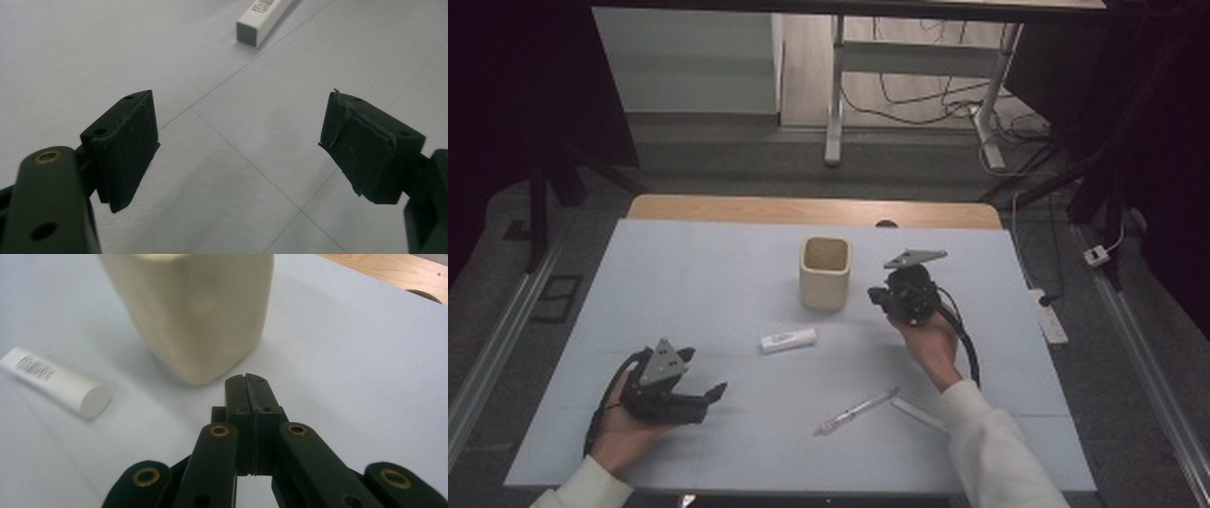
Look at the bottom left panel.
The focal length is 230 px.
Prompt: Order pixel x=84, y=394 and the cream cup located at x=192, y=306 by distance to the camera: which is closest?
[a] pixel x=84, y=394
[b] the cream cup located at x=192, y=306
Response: b

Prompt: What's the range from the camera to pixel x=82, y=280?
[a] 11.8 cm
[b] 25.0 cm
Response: b

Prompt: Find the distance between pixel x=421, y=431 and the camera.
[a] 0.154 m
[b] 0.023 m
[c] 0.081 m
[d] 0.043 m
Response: a

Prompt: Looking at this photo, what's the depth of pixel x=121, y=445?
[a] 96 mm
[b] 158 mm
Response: b

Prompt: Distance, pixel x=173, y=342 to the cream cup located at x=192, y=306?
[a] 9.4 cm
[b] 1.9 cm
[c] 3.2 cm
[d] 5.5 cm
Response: c

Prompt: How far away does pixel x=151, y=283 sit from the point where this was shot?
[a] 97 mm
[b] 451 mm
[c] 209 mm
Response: a

